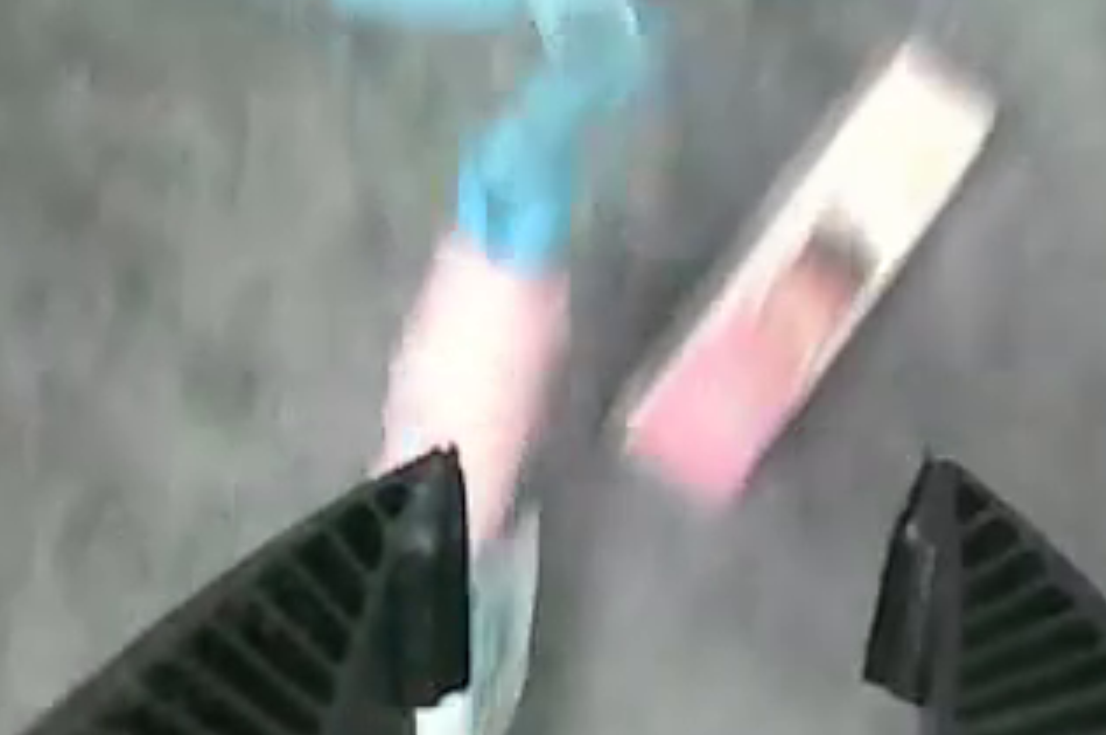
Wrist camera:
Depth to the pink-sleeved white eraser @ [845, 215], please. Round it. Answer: 20 cm
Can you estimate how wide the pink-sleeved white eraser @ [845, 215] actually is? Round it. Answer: 2 cm
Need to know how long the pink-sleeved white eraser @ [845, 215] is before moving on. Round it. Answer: 6 cm
